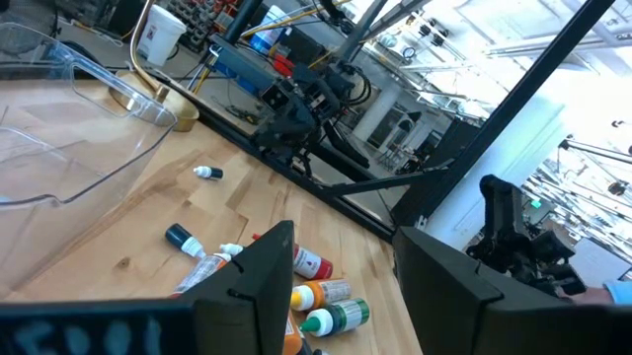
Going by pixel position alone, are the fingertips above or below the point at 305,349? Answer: above
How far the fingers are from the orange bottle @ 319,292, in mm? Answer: 300mm
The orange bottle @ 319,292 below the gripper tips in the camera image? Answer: yes
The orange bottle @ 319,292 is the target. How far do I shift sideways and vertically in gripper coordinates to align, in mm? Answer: left 10mm and down 203mm
